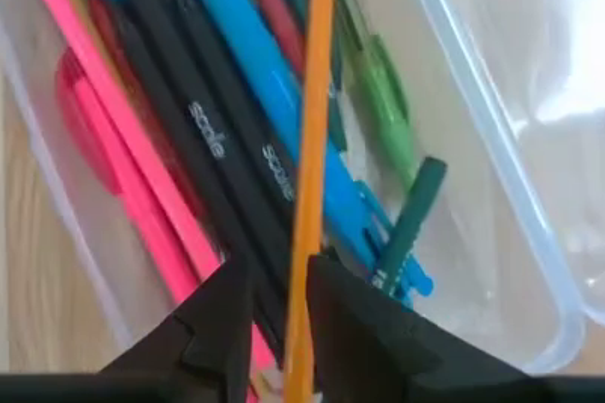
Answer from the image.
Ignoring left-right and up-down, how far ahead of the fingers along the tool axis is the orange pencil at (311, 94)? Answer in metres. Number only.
0.049
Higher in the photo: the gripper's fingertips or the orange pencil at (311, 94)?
the orange pencil at (311, 94)
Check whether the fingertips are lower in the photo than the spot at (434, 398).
no
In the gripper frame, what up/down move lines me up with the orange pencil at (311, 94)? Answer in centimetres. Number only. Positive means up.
+3.1
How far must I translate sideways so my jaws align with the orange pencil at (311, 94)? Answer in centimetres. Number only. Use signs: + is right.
+1.2
